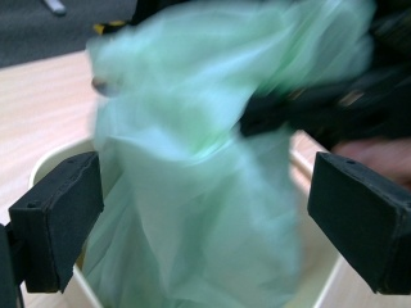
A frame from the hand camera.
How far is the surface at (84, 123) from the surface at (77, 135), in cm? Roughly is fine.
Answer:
approximately 2 cm
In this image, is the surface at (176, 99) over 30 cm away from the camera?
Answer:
no
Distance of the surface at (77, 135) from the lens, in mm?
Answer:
approximately 332 mm
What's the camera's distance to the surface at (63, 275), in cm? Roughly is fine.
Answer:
approximately 7 cm
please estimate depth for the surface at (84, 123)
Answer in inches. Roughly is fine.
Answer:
approximately 14 in
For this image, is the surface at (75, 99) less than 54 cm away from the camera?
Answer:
yes
